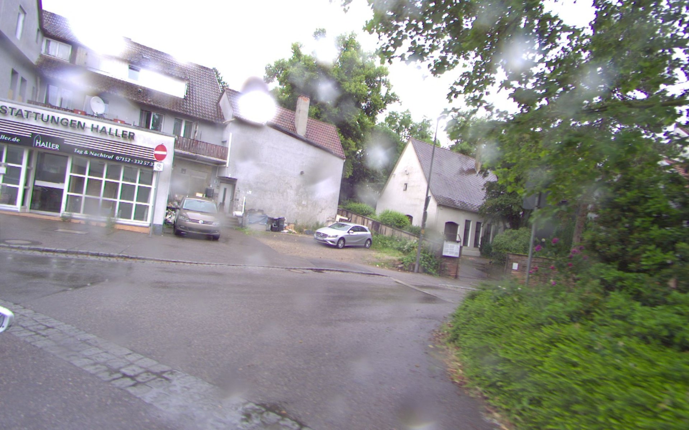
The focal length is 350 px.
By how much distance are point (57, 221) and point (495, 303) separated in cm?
1419

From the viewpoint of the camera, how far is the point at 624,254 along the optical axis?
426cm

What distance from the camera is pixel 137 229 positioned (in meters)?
13.3

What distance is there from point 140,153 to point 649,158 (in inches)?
600

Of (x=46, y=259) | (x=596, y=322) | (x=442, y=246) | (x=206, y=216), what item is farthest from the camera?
(x=442, y=246)

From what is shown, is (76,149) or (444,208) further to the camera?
(444,208)

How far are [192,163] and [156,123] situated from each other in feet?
16.6

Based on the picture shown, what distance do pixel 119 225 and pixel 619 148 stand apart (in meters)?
14.6

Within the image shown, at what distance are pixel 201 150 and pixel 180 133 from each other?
225 centimetres

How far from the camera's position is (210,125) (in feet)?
81.3

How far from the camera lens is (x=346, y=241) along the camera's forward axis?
2068cm

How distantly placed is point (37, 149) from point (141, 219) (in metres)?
3.96

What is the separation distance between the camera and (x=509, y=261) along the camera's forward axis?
21.0 m

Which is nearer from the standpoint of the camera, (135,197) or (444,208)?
(135,197)

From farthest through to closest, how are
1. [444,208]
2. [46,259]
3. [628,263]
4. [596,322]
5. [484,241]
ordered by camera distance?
1. [484,241]
2. [444,208]
3. [46,259]
4. [628,263]
5. [596,322]

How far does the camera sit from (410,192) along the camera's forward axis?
111 ft

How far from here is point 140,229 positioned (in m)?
13.3

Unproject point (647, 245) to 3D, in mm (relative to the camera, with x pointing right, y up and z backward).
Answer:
(3417, -230, -4009)

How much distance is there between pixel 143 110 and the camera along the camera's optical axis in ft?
74.5

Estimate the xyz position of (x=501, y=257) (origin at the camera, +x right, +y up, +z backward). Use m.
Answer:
(9.83, -1.99, -22.34)

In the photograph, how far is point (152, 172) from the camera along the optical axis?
1408 centimetres

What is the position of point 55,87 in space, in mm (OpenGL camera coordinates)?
(-16648, 7573, -20310)
